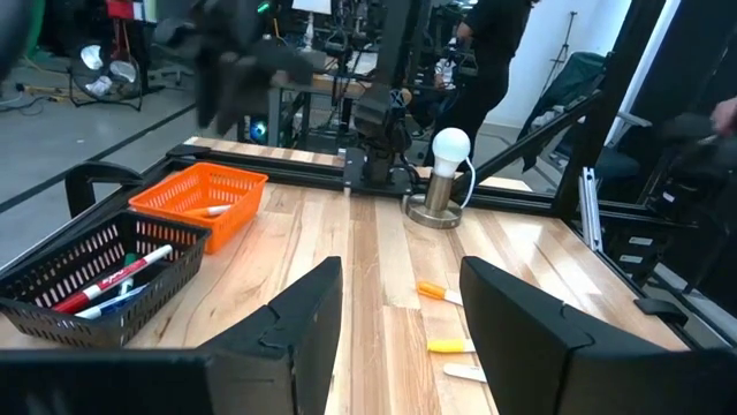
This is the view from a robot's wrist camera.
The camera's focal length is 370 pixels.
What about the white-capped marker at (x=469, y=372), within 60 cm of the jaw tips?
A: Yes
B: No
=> A
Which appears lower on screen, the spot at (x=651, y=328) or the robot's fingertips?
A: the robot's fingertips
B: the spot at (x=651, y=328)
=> B
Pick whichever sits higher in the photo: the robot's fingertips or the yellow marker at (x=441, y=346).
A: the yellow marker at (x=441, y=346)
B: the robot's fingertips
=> B
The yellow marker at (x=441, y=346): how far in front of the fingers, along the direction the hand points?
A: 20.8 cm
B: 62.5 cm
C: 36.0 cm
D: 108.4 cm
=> A
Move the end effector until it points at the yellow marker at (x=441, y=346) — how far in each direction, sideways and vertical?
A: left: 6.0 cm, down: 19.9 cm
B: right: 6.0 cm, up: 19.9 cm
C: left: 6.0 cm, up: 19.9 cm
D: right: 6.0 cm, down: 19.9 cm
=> D
